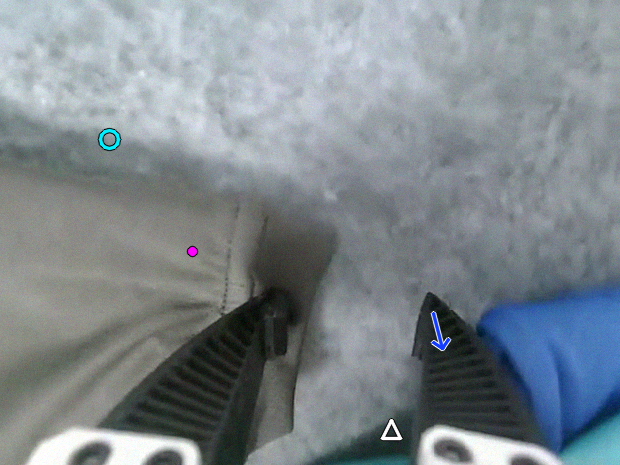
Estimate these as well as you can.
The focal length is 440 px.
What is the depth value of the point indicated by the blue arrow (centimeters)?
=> 10.2 cm from the camera.
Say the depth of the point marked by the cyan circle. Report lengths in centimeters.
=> It's about 11.2 cm away.
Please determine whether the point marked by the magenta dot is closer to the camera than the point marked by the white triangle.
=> yes
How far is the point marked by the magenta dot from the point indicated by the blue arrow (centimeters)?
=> It's about 6.8 cm.
